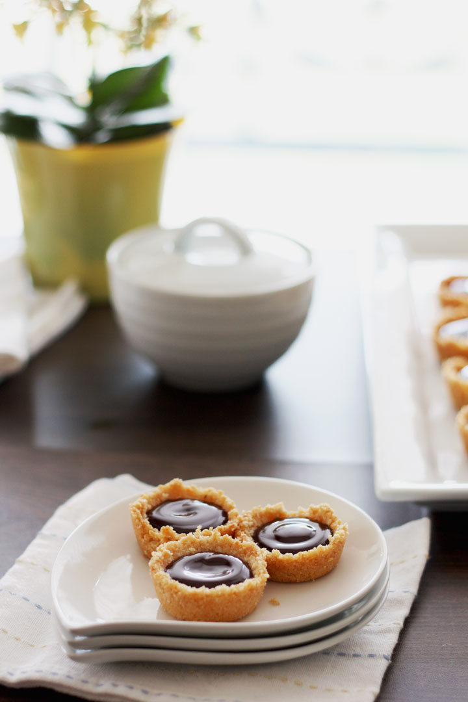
7.1 cm of clearance, enough for the yellow flower pot at pixel (86, 203)? Answer: no
What's the depth to the yellow flower pot at pixel (86, 203) (cm)? No need to be exact. Leave out the unit. Answer: 81
Before I do anything, I need to know how wide the white ceramic bowl at pixel (208, 305) is. (in cm) No need to be exact. Leave out the unit. Answer: 12
